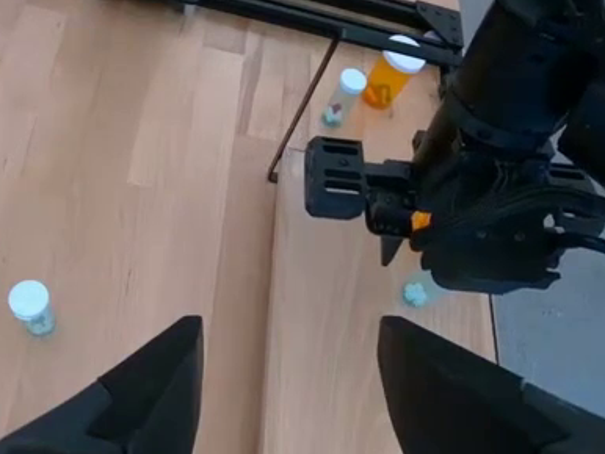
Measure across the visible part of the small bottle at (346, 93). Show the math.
Real span ≈ 6.7 cm
Opposite edges: (331, 127), (357, 71)
Span in pixels = √((357 - 331)² + (127 - 71)²) = 62 px
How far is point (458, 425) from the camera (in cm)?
7.4
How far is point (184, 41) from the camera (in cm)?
55.3
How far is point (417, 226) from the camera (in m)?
0.311
